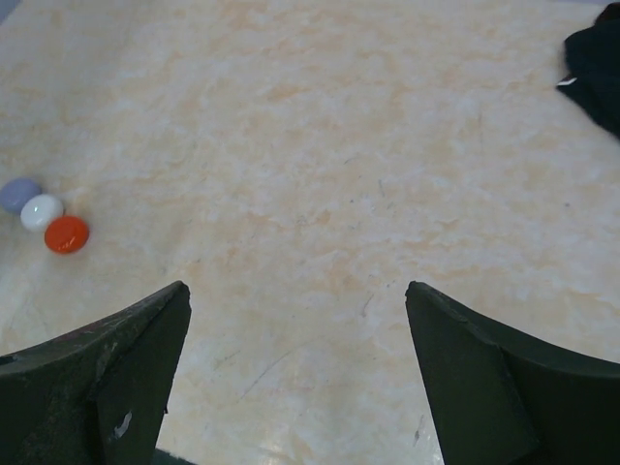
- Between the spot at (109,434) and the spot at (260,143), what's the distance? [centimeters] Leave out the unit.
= 44.2
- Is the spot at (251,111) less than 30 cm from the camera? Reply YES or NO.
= NO
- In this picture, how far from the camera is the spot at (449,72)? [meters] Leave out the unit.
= 0.513
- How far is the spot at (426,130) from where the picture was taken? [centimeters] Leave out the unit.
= 47.7
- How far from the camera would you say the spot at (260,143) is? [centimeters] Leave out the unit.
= 49.6
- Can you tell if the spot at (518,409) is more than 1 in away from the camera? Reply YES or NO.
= YES
